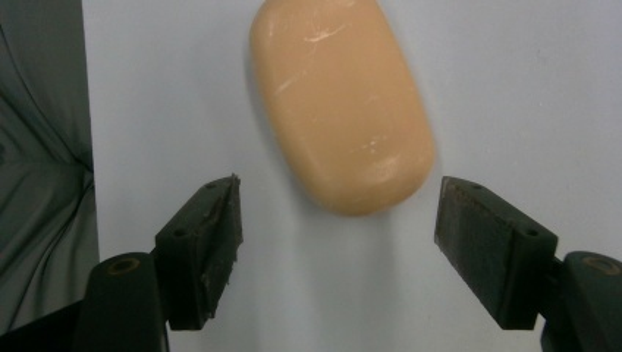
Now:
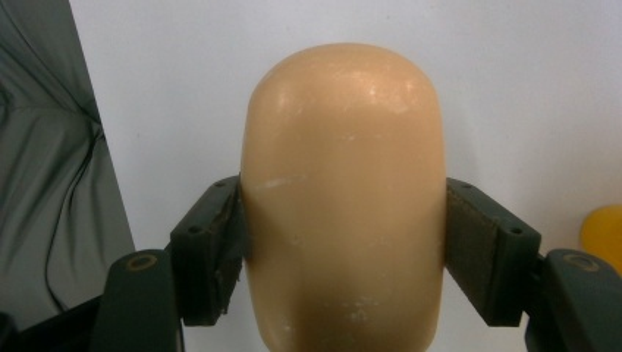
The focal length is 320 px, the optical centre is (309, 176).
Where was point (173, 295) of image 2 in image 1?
on the gripper
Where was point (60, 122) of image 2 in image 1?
[51, 178]
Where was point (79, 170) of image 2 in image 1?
[61, 231]
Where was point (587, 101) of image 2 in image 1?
hidden
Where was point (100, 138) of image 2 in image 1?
[89, 189]
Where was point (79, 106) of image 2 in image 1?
[74, 157]
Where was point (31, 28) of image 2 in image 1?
[41, 81]
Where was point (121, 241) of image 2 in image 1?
hidden
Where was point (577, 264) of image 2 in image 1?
on the gripper
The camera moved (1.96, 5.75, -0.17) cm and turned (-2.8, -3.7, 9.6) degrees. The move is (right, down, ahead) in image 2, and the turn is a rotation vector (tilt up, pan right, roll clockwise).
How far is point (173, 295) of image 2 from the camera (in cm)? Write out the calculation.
Same point in image 1: it moves with the camera, so can't triangulate
Depth by eye ≈ 5.6 cm
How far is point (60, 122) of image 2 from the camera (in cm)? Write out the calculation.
Same point in image 1: (51, 178)
Lens distortion: small
With the camera's turn undone = (51, 178) rotated by (2.8, 3.7, -9.6) degrees = (86, 202)
Parallax in y = 202 − 122 = 80 px
Pixels from centre = 202 − 176 = 26 px
Depth = (focal length × move down − pixels from centre × move ahead) / parallax = (320 × 5.75 − 26 × (-0.17)) / 80 = (1840 − (-4.42)) / 80 = 1844.42 / 80 = 23.1 cm
